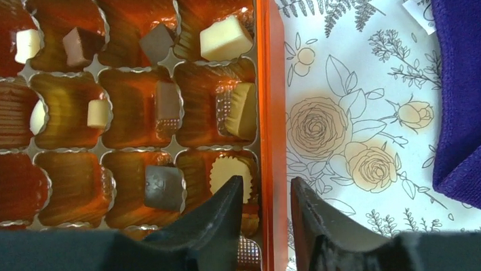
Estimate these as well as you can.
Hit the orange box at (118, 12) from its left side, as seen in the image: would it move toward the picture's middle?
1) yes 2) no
1)
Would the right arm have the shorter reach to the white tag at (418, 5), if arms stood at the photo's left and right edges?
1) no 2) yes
2)
